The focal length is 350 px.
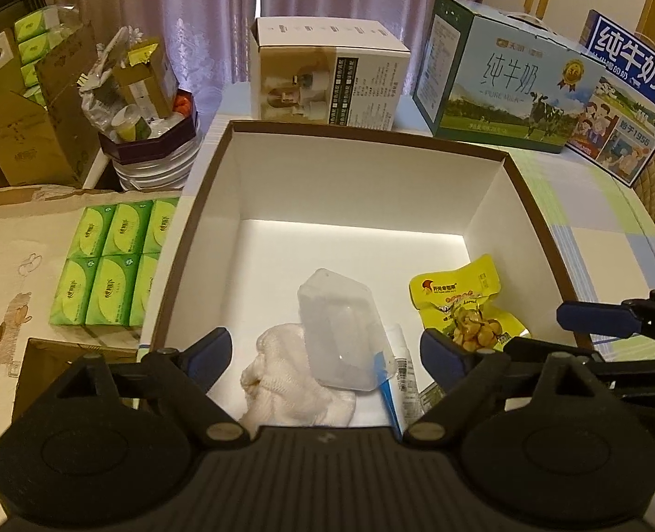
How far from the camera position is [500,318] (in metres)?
0.252

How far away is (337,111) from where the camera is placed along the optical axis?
16.05 inches

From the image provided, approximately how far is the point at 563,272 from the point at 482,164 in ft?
0.419

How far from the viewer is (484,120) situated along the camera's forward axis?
0.441 m

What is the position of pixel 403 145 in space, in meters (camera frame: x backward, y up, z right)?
(-0.270, 0.099, 0.064)

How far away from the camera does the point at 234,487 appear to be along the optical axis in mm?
47

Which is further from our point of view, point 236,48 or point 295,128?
point 236,48

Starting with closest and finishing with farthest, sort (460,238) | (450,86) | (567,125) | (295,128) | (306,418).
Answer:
1. (306,418)
2. (295,128)
3. (460,238)
4. (450,86)
5. (567,125)

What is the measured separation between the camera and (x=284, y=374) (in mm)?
200

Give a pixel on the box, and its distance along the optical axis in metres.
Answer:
(354, 177), 0.299 metres

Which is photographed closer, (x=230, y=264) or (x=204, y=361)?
(x=204, y=361)

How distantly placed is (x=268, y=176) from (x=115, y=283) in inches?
14.28

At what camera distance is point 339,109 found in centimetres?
40.5

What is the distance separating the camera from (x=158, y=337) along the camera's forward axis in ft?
0.490

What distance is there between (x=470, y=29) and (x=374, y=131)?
0.761 feet

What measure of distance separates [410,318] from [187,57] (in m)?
1.419

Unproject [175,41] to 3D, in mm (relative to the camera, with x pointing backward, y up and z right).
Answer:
(-1099, 914, -631)

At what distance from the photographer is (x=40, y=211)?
668 millimetres
